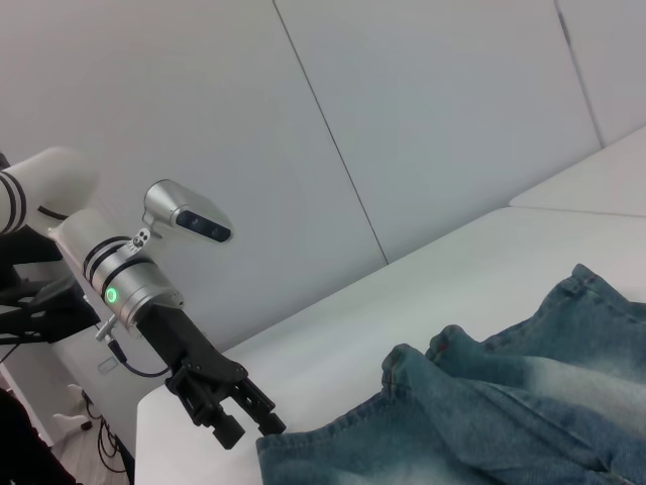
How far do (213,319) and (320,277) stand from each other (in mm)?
167

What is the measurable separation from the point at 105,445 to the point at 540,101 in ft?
5.108

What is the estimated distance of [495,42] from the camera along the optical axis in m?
0.900

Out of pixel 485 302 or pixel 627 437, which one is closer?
pixel 627 437

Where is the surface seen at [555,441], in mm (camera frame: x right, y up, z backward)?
(132, -115, -360)

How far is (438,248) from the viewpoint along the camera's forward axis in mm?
879

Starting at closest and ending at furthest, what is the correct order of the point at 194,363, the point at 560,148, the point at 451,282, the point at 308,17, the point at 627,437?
the point at 627,437
the point at 194,363
the point at 451,282
the point at 308,17
the point at 560,148

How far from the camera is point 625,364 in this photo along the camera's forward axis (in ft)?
1.434

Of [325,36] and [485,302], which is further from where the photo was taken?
[325,36]

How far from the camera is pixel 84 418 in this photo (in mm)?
3449

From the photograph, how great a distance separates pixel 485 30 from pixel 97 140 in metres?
0.563

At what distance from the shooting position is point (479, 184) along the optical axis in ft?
3.083

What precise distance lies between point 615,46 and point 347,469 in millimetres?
798

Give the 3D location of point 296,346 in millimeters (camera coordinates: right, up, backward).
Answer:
(-41, -127, -758)

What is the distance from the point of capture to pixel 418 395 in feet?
1.539

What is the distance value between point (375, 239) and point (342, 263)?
0.062 metres

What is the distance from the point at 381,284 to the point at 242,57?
359 mm

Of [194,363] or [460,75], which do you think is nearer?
[194,363]

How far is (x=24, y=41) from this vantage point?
75.9 centimetres

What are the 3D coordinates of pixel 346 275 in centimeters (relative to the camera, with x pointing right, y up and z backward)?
(2.6, -4.7, -91.8)

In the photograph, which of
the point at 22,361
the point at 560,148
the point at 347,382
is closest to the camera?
the point at 347,382

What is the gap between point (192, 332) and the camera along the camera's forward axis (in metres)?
0.549

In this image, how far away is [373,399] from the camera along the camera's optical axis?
0.498m
